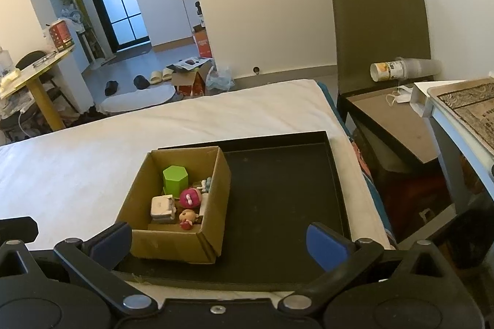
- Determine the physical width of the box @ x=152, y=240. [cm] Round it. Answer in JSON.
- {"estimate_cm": 18}
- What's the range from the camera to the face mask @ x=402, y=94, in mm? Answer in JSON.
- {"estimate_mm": 701}
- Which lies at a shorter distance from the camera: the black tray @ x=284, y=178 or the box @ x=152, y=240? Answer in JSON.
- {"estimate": "box"}
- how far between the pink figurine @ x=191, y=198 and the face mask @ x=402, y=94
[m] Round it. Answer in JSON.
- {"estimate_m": 0.71}
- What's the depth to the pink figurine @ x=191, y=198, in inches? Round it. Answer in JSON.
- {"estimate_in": 20}
